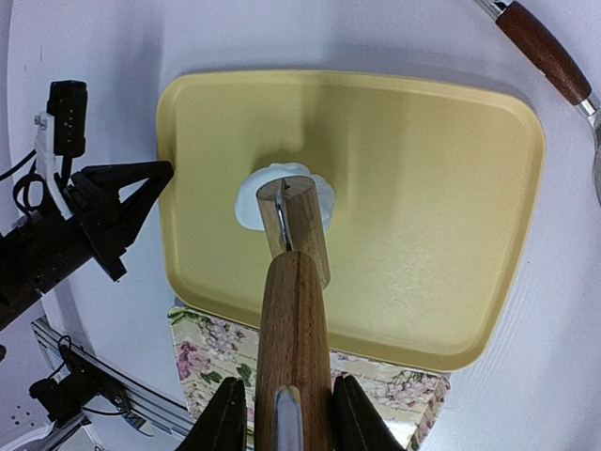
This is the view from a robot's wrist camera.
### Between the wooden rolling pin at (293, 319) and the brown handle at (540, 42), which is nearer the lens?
That would be the wooden rolling pin.

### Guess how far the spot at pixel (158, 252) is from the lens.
I'd say 0.329 m.

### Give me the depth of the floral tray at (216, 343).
Around 0.334 m.

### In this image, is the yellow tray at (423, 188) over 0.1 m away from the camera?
yes

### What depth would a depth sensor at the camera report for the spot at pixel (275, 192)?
Close to 0.153 m.

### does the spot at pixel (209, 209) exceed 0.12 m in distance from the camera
yes

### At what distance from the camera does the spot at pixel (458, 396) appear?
Its depth is about 0.253 m.

